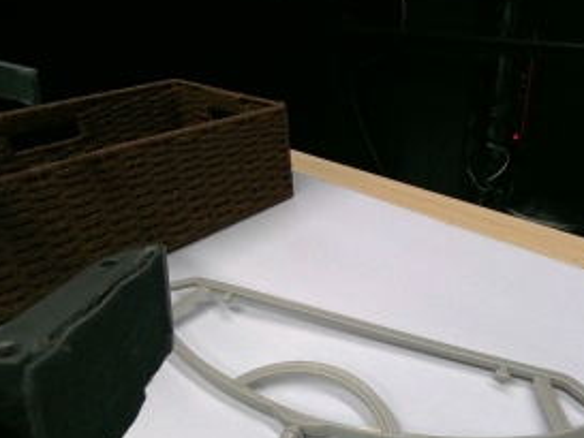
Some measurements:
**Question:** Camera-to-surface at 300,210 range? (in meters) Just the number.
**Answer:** 0.57

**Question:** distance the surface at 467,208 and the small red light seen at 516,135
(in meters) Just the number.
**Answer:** 1.28

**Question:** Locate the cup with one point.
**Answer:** Cup not visible.

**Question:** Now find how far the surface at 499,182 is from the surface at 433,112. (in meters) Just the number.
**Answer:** 0.45

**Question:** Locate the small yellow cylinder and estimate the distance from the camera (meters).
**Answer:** No small yellow cylinder in view.

